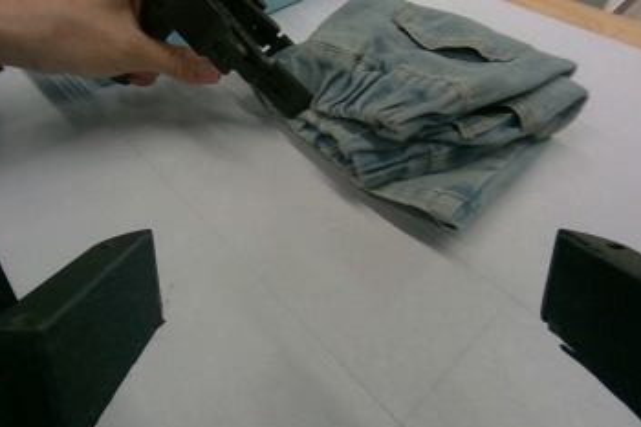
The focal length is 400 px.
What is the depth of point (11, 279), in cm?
23.4
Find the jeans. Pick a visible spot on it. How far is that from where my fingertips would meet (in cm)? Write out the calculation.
Where the fingertips would meet: at (344, 242), depth ≈ 11.2 cm
Jeans: at (444, 98), depth ≈ 22.1 cm
Ahead = object depth − fingertip depth = 22.1 − 11.2 = 10.9 cm
Right of the fingertips ≈ 6.4 cm
Down from the fingertips ≈ -7.4 cm
Total distance = √(ahead² + right² + down²) = √(10.9² + 6.4² + (-7.4)²) = 14.6 cm
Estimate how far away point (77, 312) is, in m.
0.063
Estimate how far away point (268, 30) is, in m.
0.300
